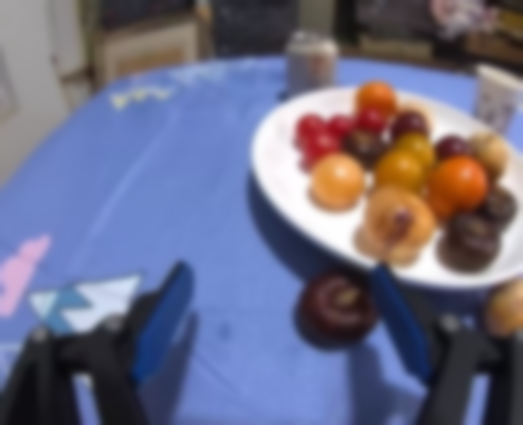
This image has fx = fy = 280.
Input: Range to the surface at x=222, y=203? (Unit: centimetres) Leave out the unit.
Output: 21.6
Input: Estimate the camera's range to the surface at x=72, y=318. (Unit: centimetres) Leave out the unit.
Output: 15.0
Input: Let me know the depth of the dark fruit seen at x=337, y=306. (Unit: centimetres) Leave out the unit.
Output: 12.8
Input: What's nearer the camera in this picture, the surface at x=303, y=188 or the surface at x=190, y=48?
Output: surface at x=303, y=188
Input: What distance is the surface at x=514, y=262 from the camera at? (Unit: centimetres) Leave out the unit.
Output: 11.7
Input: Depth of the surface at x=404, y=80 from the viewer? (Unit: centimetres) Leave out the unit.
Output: 38.2
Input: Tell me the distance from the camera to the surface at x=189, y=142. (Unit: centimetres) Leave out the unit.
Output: 28.7
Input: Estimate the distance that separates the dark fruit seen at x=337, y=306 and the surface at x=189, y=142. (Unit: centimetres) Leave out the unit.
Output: 22.9
